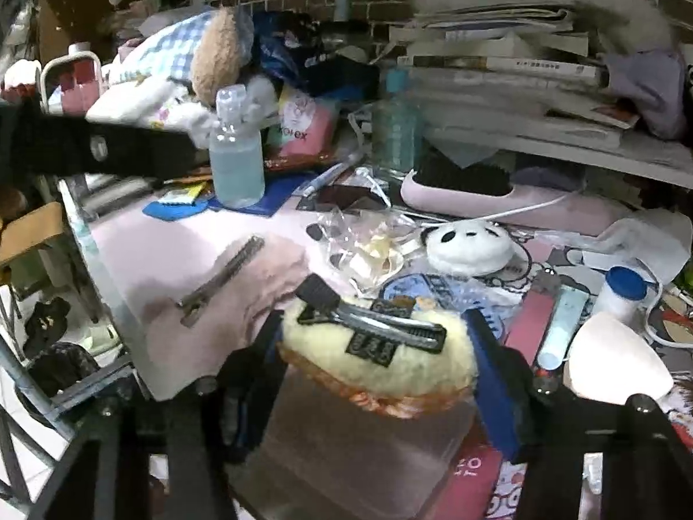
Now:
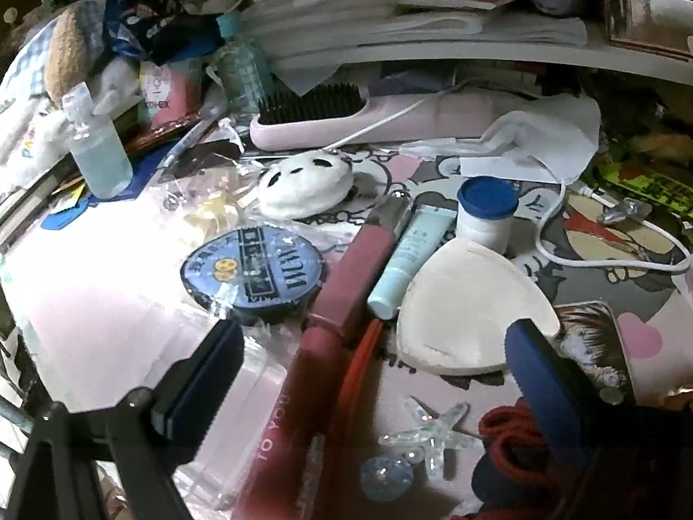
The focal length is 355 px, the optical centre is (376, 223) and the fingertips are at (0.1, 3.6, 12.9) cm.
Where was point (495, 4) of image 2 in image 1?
[629, 124]
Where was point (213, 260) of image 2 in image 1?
[412, 295]
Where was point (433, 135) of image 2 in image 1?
[562, 227]
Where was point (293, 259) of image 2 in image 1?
[480, 309]
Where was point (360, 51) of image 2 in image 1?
[516, 141]
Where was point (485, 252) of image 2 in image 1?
[622, 326]
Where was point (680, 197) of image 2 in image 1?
out of view
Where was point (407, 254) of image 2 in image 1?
[565, 320]
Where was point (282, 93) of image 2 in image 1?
[433, 159]
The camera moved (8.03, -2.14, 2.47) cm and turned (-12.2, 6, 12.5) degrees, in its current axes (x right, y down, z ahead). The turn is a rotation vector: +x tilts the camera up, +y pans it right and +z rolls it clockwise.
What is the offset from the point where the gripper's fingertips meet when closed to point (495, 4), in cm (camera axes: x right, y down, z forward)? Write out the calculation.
In image 1: (629, 124)
Lens distortion: too large to triangulate
Depth ≈ 20.8 cm
Right of the camera ≈ 8.6 cm
Down from the camera ≈ -15.7 cm
Offset = (right, down, depth) - fingertips = (8.6, -15.7, 20.8) - (0.1, 3.6, 12.9) = (8.5, -19.3, 7.9) cm
Between the fingers? no
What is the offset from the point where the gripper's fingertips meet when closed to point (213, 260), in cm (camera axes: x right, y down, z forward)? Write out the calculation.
In image 1: (412, 295)
Lens distortion: too large to triangulate
Depth ≈ 15.6 cm
Right of the camera ≈ -7.8 cm
Down from the camera ≈ 1.7 cm
Offset = (right, down, depth) - fingertips = (-7.8, 1.7, 15.6) - (0.1, 3.6, 12.9) = (-7.9, -1.9, 2.7) cm
Between the fingers? no
